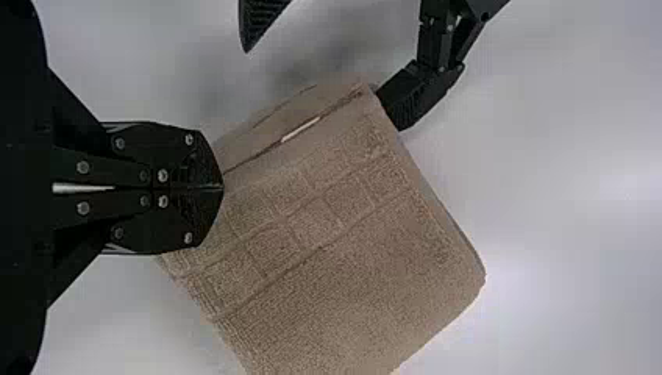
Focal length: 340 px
The 3D distance between the surface at column 395, row 86 and the surface at column 238, row 185 comes to 13 centimetres.
The 3D distance between the surface at column 261, row 211 and the surface at column 131, row 33 comes to 13 centimetres.
The 3D distance between the surface at column 581, row 275 and the surface at column 325, row 196 comes to 32 centimetres.
The camera sees the surface at column 395, row 86 at a depth of 23 centimetres.
The estimated depth of the surface at column 261, row 211 from the camera is 22 centimetres.
Comparing the surface at column 581, row 275 and the surface at column 94, row 92, the more distant object is the surface at column 581, row 275.
The camera sees the surface at column 238, row 185 at a depth of 22 centimetres.
